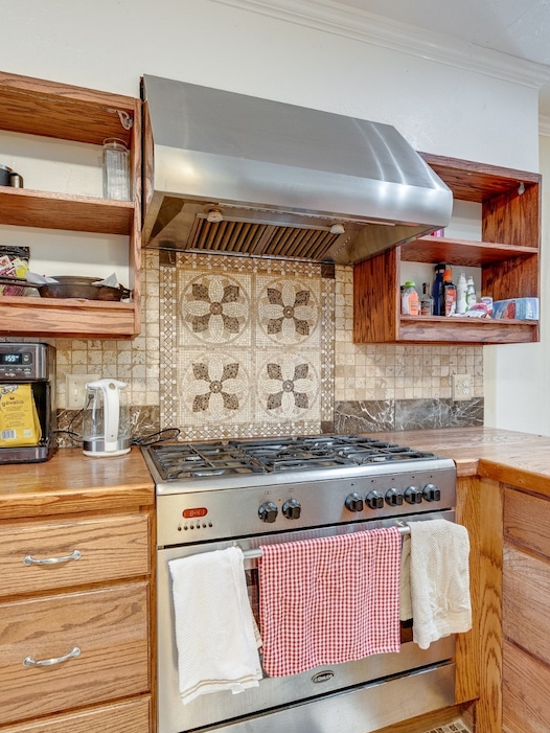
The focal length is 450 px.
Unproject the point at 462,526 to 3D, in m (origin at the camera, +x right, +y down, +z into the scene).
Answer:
(0.58, 0.49, 1.40)

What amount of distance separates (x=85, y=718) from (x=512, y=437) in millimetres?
1755

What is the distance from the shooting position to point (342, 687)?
4.33 ft

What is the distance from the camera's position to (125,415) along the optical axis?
1668 millimetres

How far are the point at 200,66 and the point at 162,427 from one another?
1.33 m

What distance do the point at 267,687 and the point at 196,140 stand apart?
1.51 meters

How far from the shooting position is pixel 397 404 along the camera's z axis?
6.80 feet

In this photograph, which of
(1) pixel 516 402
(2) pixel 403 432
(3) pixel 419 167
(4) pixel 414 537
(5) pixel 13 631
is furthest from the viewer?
(1) pixel 516 402

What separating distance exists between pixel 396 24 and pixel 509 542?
2.01 m

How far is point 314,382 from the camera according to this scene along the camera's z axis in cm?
194

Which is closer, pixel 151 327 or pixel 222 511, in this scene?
pixel 222 511

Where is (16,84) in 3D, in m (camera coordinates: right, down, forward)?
(-0.75, -0.82, 1.31)

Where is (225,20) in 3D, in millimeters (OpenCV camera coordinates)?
(-186, -1283, 1696)

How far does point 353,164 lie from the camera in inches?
56.7

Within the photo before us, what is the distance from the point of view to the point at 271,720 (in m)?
1.24

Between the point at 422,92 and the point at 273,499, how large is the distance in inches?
72.9

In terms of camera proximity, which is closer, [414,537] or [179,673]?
[179,673]

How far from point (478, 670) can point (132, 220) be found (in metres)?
1.85

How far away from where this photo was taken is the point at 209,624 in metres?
1.09

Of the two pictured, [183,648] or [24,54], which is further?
[24,54]

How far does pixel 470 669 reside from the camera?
57.7 inches

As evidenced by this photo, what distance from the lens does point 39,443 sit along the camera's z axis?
1363mm

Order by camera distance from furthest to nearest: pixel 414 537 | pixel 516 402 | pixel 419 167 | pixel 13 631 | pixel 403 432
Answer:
pixel 516 402
pixel 403 432
pixel 419 167
pixel 414 537
pixel 13 631
